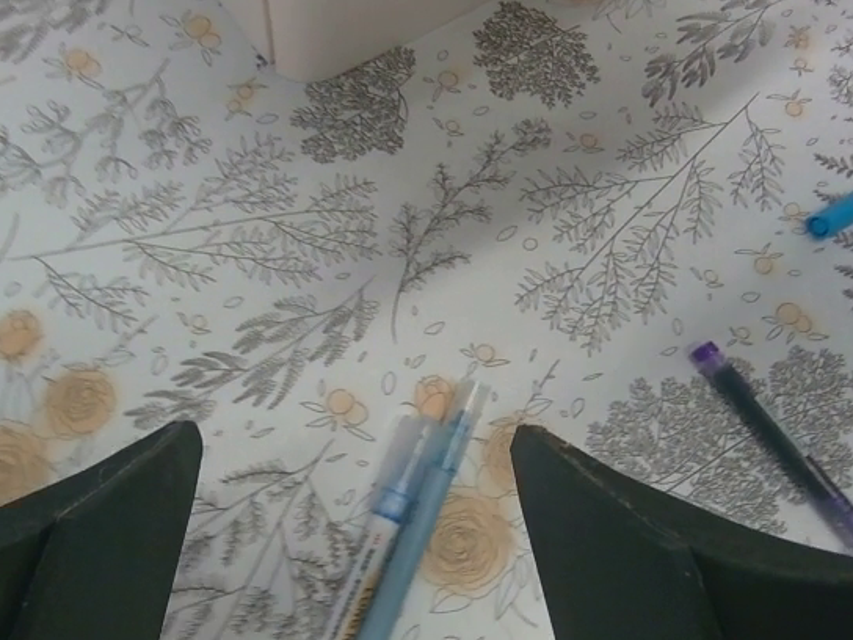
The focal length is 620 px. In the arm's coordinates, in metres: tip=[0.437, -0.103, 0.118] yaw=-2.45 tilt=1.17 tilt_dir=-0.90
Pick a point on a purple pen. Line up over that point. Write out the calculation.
Purple pen: pixel (841, 515)
Spot straight below the gripper: (345, 480)
Error right in the image ≈ 0.199 m
Error up in the image ≈ -0.013 m
Image right, in the arm's axes = (cos(yaw), sin(yaw)) = (cos(-2.45), sin(-2.45)) = (-0.770, -0.638)
Image up, in the arm's axes = (-sin(yaw), cos(yaw)) = (0.638, -0.770)
Move = error right · image right + error up · image up = 0.199 · (-0.770, -0.638) + (-0.013) · (0.638, -0.770) = (-0.162, -0.117) m
New position = tip + move = (0.437, -0.103) + (-0.162, -0.117) = (0.275, -0.220) m
Length of the move = √((-0.162)² + (-0.117)²) = 0.200 m
Lined up before moving (within 0.02 m)? 0.200 ≥ 0.02, so no
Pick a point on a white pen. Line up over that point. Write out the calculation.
White pen: pixel (406, 455)
Spot straight below the gripper: (345, 480)
Error right in the image ≈ 0.024 m
Error up in the image ≈ 0.009 m
Image right, in the arm's axes = (cos(yaw), sin(yaw)) = (cos(-2.45), sin(-2.45)) = (-0.770, -0.638)
Image up, in the arm's axes = (-sin(yaw), cos(yaw)) = (0.638, -0.770)
Move = error right · image right + error up · image up = 0.024 · (-0.770, -0.638) + 0.009 · (0.638, -0.770) = (-0.013, -0.022) m
New position = tip + move = (0.437, -0.103) + (-0.013, -0.022) = (0.424, -0.125) m
Length of the move = √((-0.013)² + (-0.022)²) = 0.026 m
Lined up before moving (within 0.02 m)? 0.026 ≥ 0.02, so no
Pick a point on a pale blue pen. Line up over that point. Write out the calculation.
Pale blue pen: pixel (447, 450)
Spot straight below the gripper: (345, 480)
Error right in the image ≈ 0.040 m
Error up in the image ≈ 0.010 m
Image right, in the arm's axes = (cos(yaw), sin(yaw)) = (cos(-2.45), sin(-2.45)) = (-0.770, -0.638)
Image up, in the arm's axes = (-sin(yaw), cos(yaw)) = (0.638, -0.770)
Move = error right · image right + error up · image up = 0.040 · (-0.770, -0.638) + 0.010 · (0.638, -0.770) = (-0.024, -0.033) m
New position = tip + move = (0.437, -0.103) + (-0.024, -0.033) = (0.413, -0.136) m
Length of the move = √((-0.024)² + (-0.033)²) = 0.041 m
Lined up before moving (within 0.02 m)? 0.041 ≥ 0.02, so no
